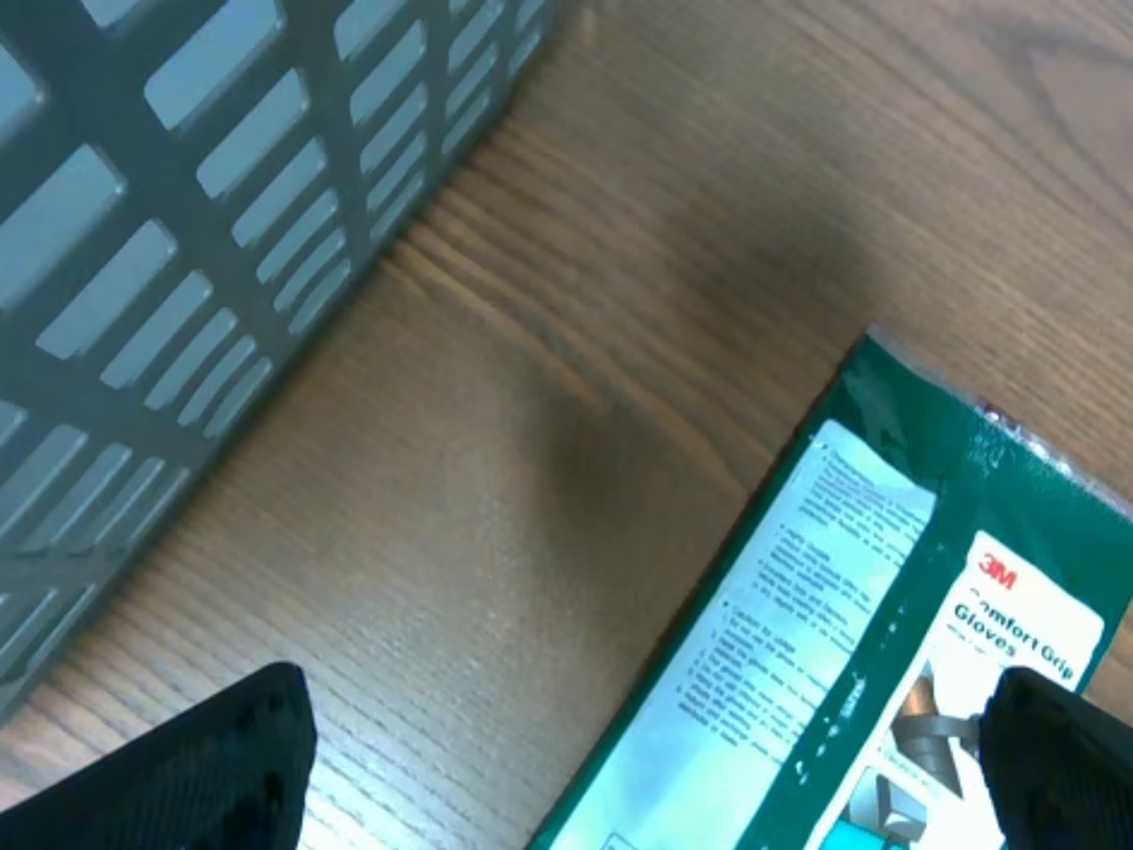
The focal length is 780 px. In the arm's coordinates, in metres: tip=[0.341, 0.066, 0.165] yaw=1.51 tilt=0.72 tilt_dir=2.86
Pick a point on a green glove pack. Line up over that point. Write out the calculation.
Green glove pack: pixel (930, 563)
Where the gripper would land: (540, 658)
Offset right in the picture ≈ 0.136 m
Offset up in the picture ≈ 0.033 m
Picture right, in the arm's axes = (cos(yaw), sin(yaw)) = (cos(1.51), sin(1.51)) = (0.061, 0.998)
Picture up, in the arm's axes = (-sin(yaw), cos(yaw)) = (-0.998, 0.061)
Move = offset right · picture right + offset up · picture up = 0.136 · (0.061, 0.998) + 0.033 · (-0.998, 0.061) = (-0.025, 0.138) m
Target = tip + move = (0.341, 0.066) + (-0.025, 0.138) = (0.316, 0.204) m
Length of the move = √((-0.025)² + 0.138²) = 0.140 m
Lined up before the move (within 0.02 m)? 0.140 ≥ 0.02, so no
